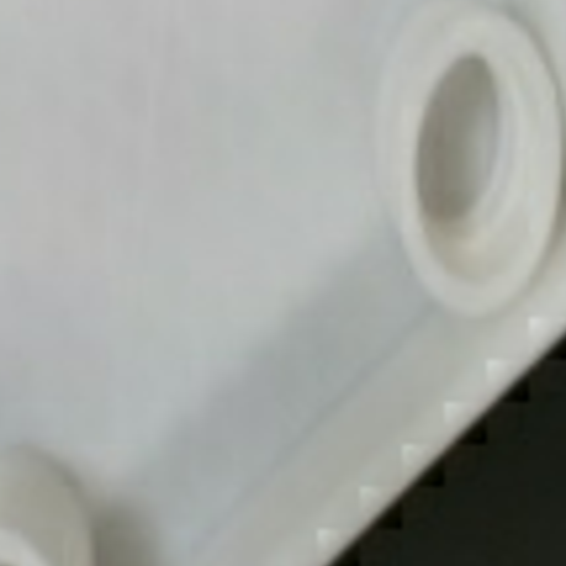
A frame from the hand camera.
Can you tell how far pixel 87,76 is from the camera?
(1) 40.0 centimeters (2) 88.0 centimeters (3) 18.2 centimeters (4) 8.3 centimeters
(3) 18.2 centimeters
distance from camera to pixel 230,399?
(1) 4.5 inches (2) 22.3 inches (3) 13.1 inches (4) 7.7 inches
(4) 7.7 inches
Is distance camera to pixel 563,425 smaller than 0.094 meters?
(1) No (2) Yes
(1) No
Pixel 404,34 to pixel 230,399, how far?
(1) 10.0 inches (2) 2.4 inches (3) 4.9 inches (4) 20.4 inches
(2) 2.4 inches
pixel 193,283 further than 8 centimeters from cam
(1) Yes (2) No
(1) Yes
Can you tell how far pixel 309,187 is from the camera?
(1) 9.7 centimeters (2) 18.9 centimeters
(2) 18.9 centimeters
